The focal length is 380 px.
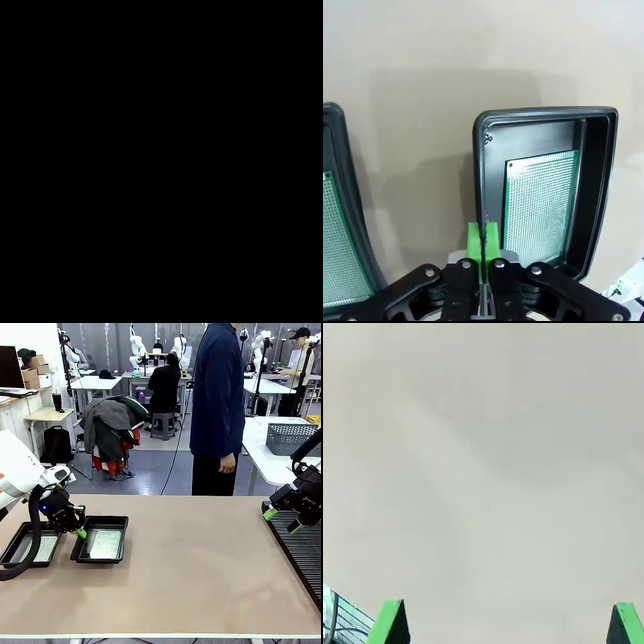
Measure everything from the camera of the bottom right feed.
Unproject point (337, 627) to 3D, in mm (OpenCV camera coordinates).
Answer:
(-347, 333, 794)

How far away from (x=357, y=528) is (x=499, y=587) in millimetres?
208

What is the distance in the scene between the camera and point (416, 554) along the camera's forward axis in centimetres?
38.3

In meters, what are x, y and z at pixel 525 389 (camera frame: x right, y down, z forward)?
(0.031, -0.070, 0.275)

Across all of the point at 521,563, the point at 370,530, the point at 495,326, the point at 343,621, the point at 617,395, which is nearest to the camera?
the point at 617,395

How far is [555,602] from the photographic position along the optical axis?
0.29 meters

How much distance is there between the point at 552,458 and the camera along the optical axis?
27.3cm

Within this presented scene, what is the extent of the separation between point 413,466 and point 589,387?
18.7 centimetres

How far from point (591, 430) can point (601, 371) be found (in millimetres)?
41

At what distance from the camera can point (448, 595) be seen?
367 mm

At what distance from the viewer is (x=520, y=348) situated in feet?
0.89

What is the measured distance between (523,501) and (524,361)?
0.11 meters

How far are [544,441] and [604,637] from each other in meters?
0.16

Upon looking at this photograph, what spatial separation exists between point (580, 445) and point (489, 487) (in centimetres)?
8.7

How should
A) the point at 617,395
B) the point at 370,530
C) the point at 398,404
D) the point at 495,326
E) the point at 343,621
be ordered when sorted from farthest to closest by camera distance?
1. the point at 343,621
2. the point at 370,530
3. the point at 398,404
4. the point at 495,326
5. the point at 617,395

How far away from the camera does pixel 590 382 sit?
0.802ft

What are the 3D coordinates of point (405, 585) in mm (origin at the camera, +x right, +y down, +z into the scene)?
(-88, 113, 405)

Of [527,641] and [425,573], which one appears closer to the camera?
[527,641]

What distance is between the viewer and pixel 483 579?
1.097ft

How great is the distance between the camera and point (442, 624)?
15.03 inches

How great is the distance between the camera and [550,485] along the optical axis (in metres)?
0.28

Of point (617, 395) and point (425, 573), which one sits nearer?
point (617, 395)

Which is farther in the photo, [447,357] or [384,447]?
[384,447]
